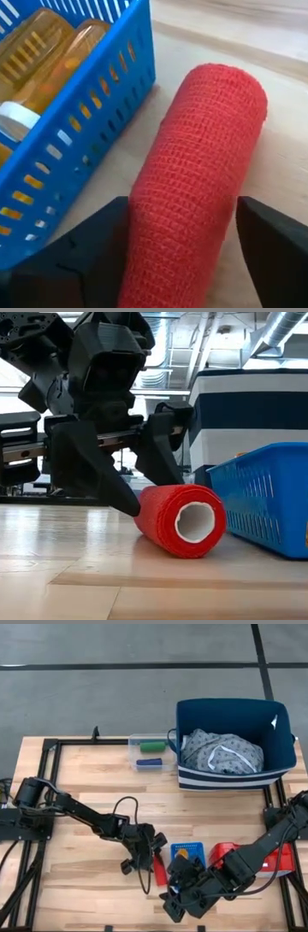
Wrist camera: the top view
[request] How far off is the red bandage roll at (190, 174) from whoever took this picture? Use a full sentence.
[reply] The estimated depth of the red bandage roll at (190, 174) from the camera is 10 centimeters.
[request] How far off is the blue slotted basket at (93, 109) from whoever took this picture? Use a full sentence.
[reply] The estimated depth of the blue slotted basket at (93, 109) from the camera is 13 centimeters.
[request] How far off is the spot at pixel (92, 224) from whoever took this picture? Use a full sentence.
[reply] The estimated depth of the spot at pixel (92, 224) from the camera is 8 centimeters.
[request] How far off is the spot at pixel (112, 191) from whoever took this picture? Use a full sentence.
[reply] The estimated depth of the spot at pixel (112, 191) from the camera is 15 centimeters.
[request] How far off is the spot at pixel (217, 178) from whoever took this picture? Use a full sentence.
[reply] The estimated depth of the spot at pixel (217, 178) from the camera is 10 centimeters.
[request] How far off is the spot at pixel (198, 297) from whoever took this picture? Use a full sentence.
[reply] The estimated depth of the spot at pixel (198, 297) from the camera is 10 centimeters.
